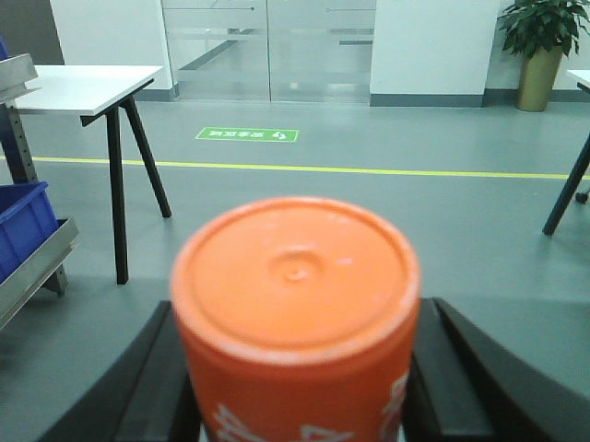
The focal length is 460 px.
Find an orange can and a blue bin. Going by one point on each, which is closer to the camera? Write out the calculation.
Orange can: pixel (296, 290), depth ≈ 7.7 cm
Blue bin: pixel (28, 216), depth ≈ 141.2 cm
Comparison: 7.7 < 141.2
Closer to the camera: orange can
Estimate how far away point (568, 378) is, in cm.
134.0
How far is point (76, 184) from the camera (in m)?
2.651
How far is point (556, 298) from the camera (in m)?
1.654
